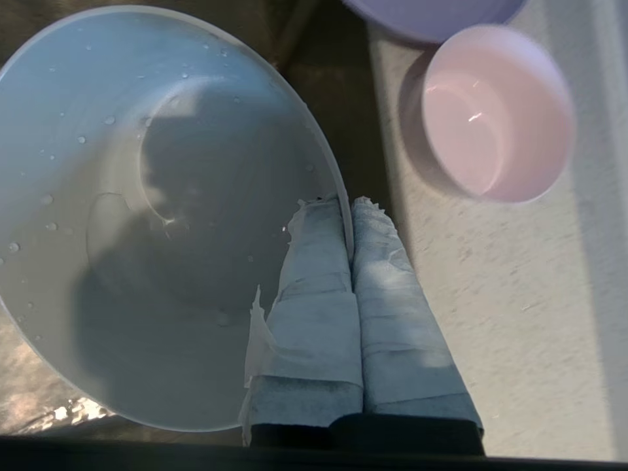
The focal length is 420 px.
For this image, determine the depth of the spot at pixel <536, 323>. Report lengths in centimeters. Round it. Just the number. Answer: 32
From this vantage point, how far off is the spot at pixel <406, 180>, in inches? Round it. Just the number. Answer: 12
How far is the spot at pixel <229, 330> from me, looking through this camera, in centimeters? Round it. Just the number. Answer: 19
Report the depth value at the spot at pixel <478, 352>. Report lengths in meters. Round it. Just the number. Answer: 0.31
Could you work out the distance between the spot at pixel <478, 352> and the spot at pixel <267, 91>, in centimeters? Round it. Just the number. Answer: 25
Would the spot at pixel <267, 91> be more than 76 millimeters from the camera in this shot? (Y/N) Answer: Y
